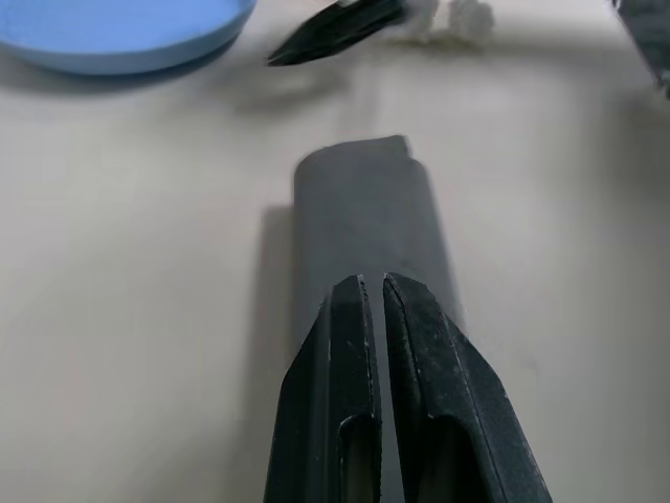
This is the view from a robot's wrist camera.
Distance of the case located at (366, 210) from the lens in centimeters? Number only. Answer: 15.3
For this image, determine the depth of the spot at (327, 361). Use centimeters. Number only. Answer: 6.6
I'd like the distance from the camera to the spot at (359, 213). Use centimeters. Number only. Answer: 15.2
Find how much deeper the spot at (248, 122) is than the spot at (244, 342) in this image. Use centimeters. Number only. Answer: 7.9
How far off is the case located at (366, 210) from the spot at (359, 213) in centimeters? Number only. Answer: 0.3
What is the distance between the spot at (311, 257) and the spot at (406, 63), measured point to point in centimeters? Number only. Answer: 19.9
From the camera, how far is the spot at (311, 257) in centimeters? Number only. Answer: 14.8
